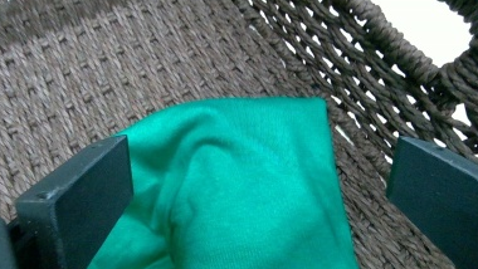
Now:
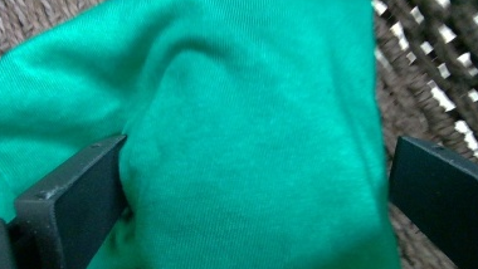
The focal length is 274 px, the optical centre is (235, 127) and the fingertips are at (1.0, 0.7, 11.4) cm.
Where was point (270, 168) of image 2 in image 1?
[262, 216]
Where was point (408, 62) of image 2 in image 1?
[364, 137]
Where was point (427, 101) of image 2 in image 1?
[382, 165]
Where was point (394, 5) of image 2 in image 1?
[344, 100]
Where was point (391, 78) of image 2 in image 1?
[353, 150]
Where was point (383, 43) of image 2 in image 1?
[343, 124]
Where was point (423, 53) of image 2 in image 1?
[372, 130]
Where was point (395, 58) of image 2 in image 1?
[354, 135]
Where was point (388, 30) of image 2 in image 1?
[345, 115]
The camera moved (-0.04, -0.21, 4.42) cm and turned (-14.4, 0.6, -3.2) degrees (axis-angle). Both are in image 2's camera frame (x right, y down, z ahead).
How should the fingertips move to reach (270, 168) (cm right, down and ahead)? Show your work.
Match in image 1: (262, 216)
Lens distortion: small
With the camera's turn undone = (262, 216) rotated by (14.4, -0.6, 3.2) degrees = (255, 145)
Shift in y = 145 − 168 = -23 px
Pixels from centre = 145 − 127 = 18 px
Depth = (focal length × move down − pixels from centre × move ahead) / shift = (274 × (-0.21) − 18 × 4.42) / (-23) = (-57.54 − 79.56) / (-23) = -137.1 / (-23) = 6.0 cm
Right of the camera = (x − centre x) × depth / focal length = (270 − 235) × 6.0 / 274 = 0.8 cm
Down from the camera = (y − centre y) × depth / focal length = (168 − 127) × 6.0 / 274 = 0.9 cm
From the fingertips = (right, down, depth) − fingertips = (0.8, 0.9, 6.0) − (1.0, 0.7, 11.4) = (-0.2, 0.2, -5.4) cm
Is that point where the fingertips would close? no
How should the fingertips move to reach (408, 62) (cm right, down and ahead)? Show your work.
Match in image 1: (364, 137)
Lens distortion: small
With the camera's turn undone = (364, 137) rotated by (14.4, -0.6, 3.2) degrees = (364, 75)
Shift in x = 364 − 408 = -44 px
Pixels from centre = 364 − 235 = 129 px
Depth = (focal length × move right − pixels from centre × move ahead) / shift = (274 × (-0.04) − 129 × 4.42) / (-44) = (-10.96 − 570.18) / (-44) = -581.14 / (-44) = 13.2 cm
Right of the camera = (x − centre x) × depth / focal length = (408 − 235) × 13.2 / 274 = 8.3 cm
Down from the camera = (y − centre y) × depth / focal length = (62 − 127) × 13.2 / 274 = -3.1 cm
From the fingertips = (right, down, depth) − fingertips = (8.3, -3.1, 13.2) − (1.0, 0.7, 11.4) = (7.3, -3.8, 1.8) cm
Is that point where the fingertips would close? no
